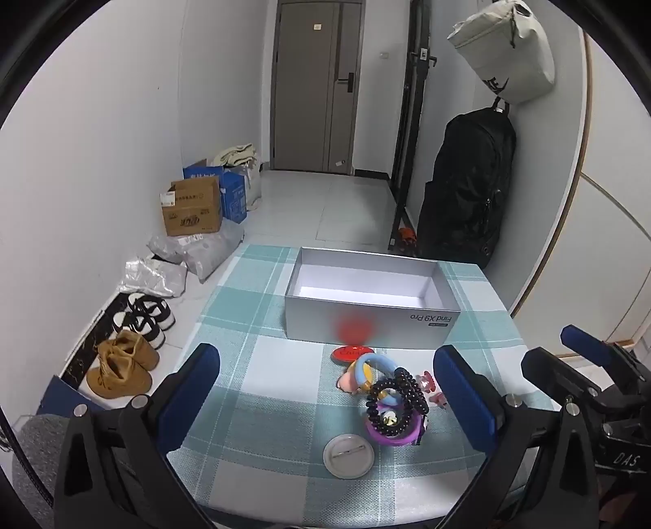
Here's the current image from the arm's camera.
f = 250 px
From where the picture was taken, point <372, 294> is about 1.1 ft away.
In this photo, of point <391, 198> and point <523, 317>, the one closer to the camera is point <523, 317>.
The estimated distance from point <407, 317> to point <285, 150> is 8.3 ft.
Relative to the camera, point <407, 317> sits at a depth of 0.8 ft.
Judging by eye, point <395, 114> is 6.4 ft from the camera.
The distance between the lens and point <285, 150> is 7.6 ft.
From the viewpoint of this photo, point <379, 190> is 6.9 ft away.
